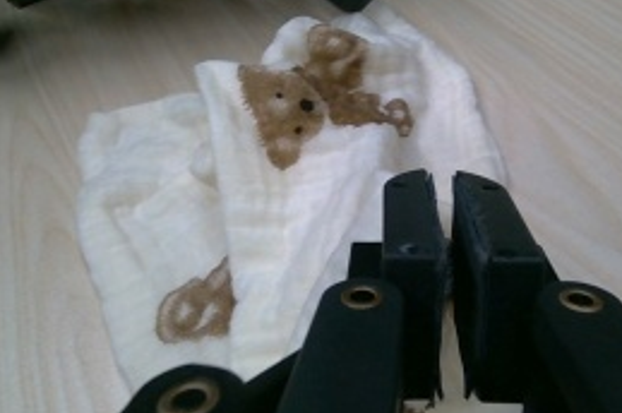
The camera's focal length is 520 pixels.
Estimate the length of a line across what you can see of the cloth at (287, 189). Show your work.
Actual size ≈ 16.4 cm
Endpoints: (93, 284), (474, 100)
Size in the image = √((474 - 93)² + (284 - 100)²) = 423 px
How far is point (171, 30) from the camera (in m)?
0.287
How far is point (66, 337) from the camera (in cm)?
17.9
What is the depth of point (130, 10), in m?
0.304
